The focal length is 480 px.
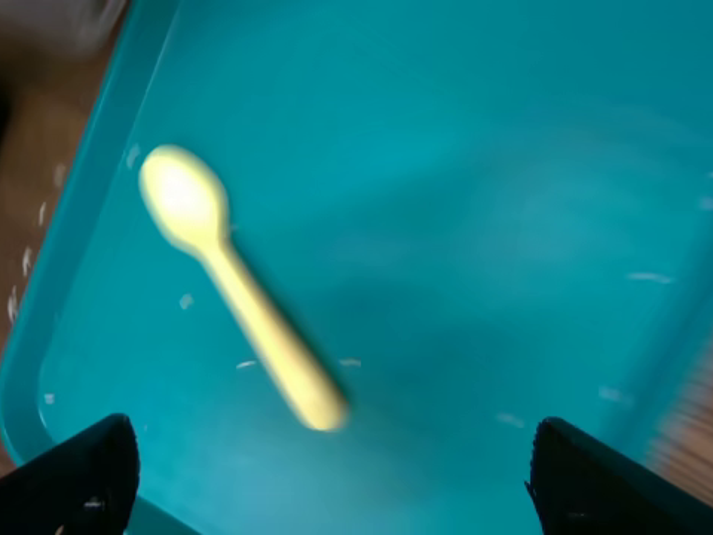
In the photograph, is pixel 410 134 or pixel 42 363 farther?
pixel 42 363

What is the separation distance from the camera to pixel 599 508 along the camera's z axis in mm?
74

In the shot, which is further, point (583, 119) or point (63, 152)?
point (63, 152)

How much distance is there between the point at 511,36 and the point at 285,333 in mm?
173

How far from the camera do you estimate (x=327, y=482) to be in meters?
0.243

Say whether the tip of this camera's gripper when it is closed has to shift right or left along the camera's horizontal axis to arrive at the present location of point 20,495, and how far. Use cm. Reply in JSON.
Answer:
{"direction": "left", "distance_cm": 3.9}

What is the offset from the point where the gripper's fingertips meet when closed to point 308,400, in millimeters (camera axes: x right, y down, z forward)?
(-19, 30, 137)

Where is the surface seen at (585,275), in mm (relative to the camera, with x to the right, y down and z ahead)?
(102, 4, 220)

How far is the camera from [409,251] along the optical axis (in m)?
0.230

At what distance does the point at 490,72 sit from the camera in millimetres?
221

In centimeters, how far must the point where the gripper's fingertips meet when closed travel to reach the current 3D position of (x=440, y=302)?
14.3

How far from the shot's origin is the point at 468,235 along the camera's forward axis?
0.742 feet

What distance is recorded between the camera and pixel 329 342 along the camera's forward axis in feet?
0.782

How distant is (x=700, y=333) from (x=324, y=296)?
16.1cm

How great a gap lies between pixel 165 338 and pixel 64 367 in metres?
0.066

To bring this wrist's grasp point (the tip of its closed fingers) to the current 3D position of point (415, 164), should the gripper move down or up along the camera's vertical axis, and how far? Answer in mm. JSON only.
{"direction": "up", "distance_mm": 83}

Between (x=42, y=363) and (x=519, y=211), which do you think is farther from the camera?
(x=42, y=363)

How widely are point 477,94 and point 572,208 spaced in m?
0.067

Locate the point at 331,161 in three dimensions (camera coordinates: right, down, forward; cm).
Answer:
(-1.2, -5.2, 23.4)

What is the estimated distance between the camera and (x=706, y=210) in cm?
21.1

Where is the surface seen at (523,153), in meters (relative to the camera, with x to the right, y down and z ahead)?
(0.075, -0.051, 0.221)

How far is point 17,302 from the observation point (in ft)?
0.882

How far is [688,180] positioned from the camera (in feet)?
0.694

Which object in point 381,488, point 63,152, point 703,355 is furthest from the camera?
point 63,152

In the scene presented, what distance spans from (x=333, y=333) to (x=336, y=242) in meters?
0.045

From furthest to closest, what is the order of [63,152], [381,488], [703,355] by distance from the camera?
[63,152]
[381,488]
[703,355]

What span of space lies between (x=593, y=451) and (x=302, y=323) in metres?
0.174
